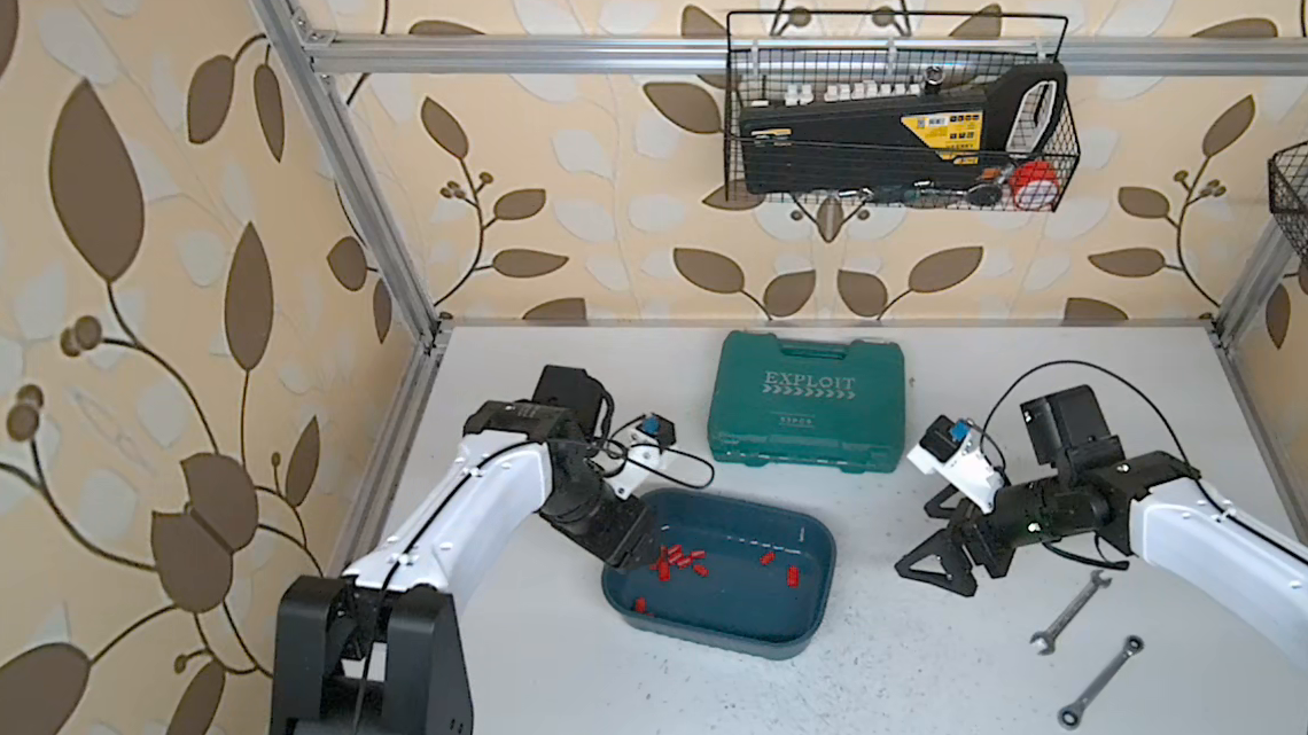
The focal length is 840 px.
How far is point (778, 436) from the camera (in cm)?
104.3
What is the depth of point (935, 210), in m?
1.150
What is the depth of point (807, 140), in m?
0.841
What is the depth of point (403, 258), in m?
1.170
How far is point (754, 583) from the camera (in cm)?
97.5
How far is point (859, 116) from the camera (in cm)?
83.5
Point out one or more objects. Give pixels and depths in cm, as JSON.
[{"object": "red white tape roll", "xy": [1035, 181], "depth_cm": 88.0}]
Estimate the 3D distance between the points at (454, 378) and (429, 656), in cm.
81.8
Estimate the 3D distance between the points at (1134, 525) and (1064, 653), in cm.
33.8
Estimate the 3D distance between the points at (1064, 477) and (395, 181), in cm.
89.4
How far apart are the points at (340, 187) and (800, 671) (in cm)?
81.1
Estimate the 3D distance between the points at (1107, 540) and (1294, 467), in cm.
63.1
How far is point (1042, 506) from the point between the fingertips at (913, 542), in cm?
15.4
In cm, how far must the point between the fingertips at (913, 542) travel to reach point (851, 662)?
15.9
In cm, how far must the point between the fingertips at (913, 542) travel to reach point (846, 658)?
15.9
